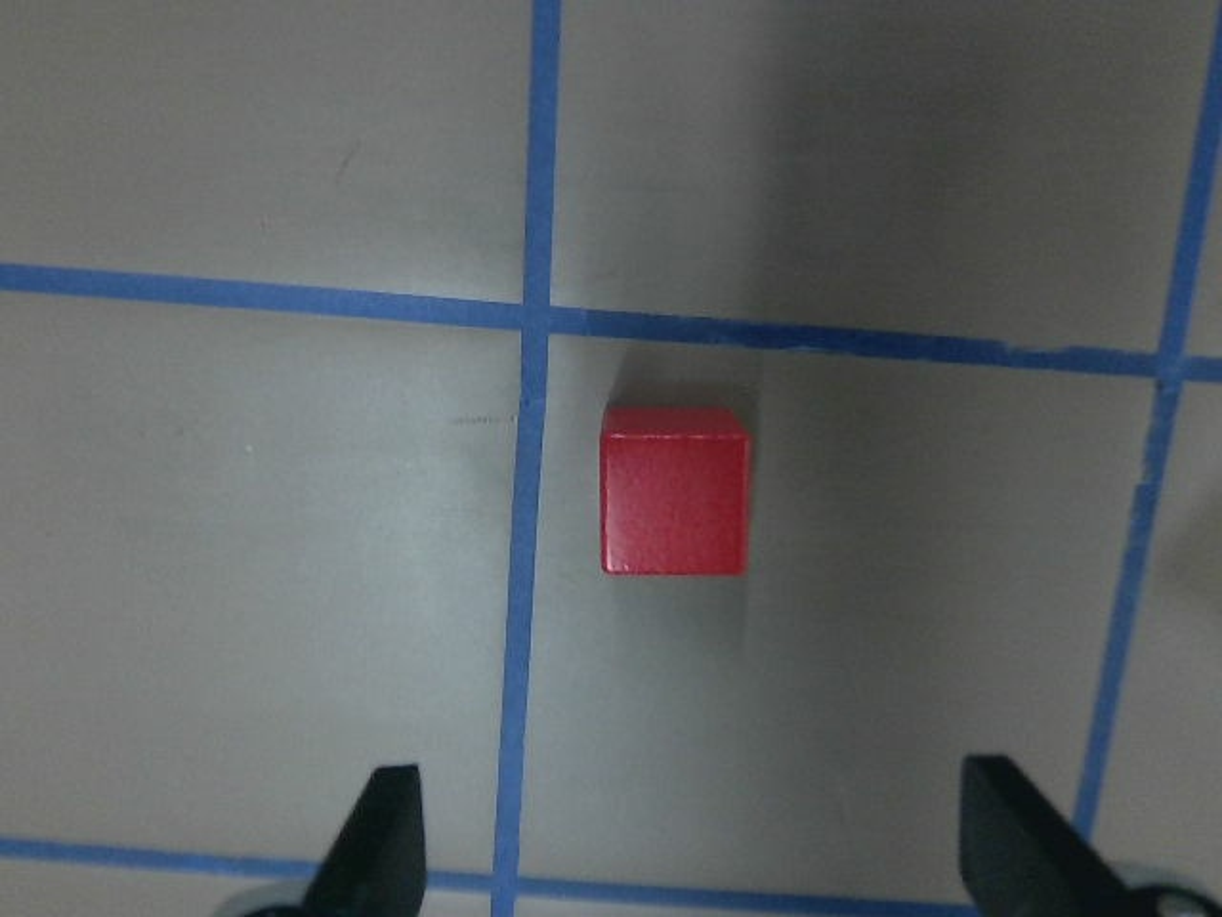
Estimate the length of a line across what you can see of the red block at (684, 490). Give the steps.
True span ≈ 4.3 cm
Edges: (600, 490), (747, 490)
Span in the image = 747 - 600 = 147 px
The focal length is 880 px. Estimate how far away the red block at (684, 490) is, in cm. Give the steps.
Depth = focal length · true span / span in the image = 880 · 4.3 / 147 = 25.7 cm
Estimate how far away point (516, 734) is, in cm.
30.0
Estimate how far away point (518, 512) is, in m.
0.28
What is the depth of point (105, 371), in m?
0.27
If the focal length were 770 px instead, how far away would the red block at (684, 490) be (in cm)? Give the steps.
Depth = focal length · true span / span in the image = 770 · 4.3 / 147 = 22.5 cm
